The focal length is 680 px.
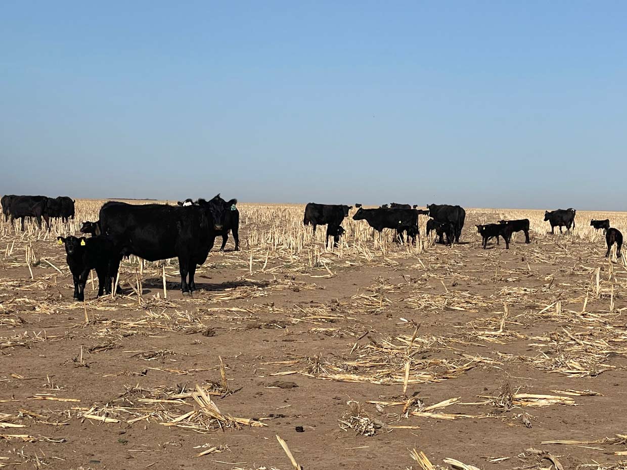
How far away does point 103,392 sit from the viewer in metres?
6.62

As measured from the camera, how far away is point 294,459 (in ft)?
15.3

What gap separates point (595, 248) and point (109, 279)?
20.0 metres

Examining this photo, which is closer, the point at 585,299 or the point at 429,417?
the point at 429,417

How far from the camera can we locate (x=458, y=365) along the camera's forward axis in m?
7.88

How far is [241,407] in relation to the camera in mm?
6223

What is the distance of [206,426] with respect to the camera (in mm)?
5547

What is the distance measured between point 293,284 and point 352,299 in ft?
7.09

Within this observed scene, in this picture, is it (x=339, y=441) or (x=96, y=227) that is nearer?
(x=339, y=441)

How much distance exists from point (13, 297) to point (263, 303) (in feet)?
14.9

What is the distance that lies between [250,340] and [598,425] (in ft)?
15.8

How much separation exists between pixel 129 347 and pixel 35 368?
4.32ft

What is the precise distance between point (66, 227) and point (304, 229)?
419 inches

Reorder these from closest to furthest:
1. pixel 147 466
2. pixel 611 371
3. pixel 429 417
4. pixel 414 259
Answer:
1. pixel 147 466
2. pixel 429 417
3. pixel 611 371
4. pixel 414 259

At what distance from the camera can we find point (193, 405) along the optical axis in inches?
241

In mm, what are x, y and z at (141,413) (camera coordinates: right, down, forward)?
(-1501, 1563, 5949)

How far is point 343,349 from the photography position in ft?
28.7

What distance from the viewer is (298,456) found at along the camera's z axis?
4969 mm

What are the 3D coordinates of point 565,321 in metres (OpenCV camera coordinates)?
(4.03, 1.38, 10.88)

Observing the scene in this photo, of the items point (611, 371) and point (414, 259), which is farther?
point (414, 259)

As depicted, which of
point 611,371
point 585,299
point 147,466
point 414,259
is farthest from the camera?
point 414,259

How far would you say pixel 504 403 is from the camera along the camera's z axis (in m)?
6.25

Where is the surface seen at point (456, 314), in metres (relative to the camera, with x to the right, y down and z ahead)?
(2.47, 1.37, 11.75)
